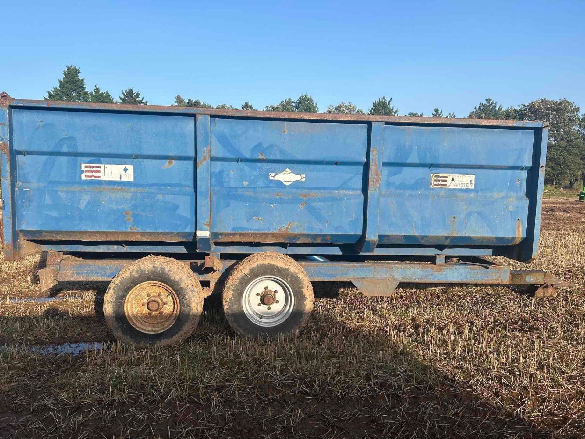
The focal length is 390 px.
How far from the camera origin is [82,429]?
8.91 feet

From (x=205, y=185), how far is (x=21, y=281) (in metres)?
4.39

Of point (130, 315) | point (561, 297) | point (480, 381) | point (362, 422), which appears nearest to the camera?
point (362, 422)

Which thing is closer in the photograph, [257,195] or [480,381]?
[480,381]

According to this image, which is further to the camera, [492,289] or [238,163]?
[492,289]

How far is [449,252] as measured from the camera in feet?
15.4

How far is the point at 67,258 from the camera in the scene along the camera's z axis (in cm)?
425

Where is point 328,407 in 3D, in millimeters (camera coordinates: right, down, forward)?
(275, 1435, 2977)

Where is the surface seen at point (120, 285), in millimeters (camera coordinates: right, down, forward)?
(-1711, 657, 3889)

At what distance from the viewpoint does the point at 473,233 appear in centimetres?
432

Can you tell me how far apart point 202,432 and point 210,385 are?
1.73 feet

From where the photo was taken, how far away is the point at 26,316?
475 centimetres

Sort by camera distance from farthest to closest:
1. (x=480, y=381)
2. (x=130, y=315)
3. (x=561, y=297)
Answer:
(x=561, y=297), (x=130, y=315), (x=480, y=381)

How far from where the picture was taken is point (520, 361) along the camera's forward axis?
12.1 feet

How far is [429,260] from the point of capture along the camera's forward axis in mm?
5184

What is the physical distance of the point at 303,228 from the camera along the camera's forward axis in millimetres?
4172

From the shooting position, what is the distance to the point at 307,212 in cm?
414

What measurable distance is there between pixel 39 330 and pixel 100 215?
1.58m

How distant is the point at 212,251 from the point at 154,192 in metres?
0.88

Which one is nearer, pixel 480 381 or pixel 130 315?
pixel 480 381

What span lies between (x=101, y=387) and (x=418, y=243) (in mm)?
3387

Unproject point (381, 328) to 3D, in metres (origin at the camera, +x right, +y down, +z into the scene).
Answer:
(1.03, 1.26, 4.52)

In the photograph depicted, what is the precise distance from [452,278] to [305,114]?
8.12 feet
